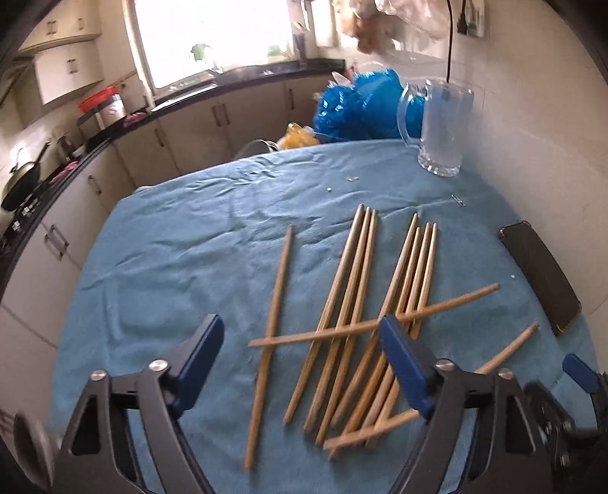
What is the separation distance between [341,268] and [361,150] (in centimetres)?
26.3

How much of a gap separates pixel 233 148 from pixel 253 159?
0.99 meters

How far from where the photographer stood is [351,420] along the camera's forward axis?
12.9 cm

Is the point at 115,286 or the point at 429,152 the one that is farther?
the point at 429,152

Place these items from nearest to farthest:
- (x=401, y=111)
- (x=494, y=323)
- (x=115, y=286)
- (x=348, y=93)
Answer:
(x=494, y=323), (x=115, y=286), (x=401, y=111), (x=348, y=93)

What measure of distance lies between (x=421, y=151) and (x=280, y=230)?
277 mm

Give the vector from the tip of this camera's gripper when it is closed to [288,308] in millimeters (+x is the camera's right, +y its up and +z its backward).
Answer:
(-11, -12, -67)

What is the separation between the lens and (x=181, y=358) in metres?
0.07

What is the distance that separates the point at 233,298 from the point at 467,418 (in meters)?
0.23

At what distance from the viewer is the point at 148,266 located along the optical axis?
0.809ft

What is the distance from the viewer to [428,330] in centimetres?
16.8

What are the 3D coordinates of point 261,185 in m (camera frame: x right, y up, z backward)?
(-0.059, 0.101, -0.328)

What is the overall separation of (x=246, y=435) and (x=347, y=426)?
7.3cm

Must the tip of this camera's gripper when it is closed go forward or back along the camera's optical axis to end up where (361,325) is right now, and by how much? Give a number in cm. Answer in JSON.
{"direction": "forward", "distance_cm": 3.8}

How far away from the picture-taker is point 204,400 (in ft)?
0.48

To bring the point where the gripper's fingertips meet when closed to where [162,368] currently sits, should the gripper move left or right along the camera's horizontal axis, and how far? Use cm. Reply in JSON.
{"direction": "left", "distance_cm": 5.1}

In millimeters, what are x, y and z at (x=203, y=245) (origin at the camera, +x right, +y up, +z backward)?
(-116, 10, -259)

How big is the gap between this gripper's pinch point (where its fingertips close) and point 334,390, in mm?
68

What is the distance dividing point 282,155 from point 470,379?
0.40 meters

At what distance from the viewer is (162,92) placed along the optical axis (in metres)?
1.25

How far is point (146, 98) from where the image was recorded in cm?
104.6

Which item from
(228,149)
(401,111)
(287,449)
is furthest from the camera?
(228,149)

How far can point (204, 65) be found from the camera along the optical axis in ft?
3.48

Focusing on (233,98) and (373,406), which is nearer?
(373,406)

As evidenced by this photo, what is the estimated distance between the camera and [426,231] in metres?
0.23

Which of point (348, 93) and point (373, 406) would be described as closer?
point (373, 406)

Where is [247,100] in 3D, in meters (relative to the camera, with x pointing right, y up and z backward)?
(-0.291, 0.821, -1.026)
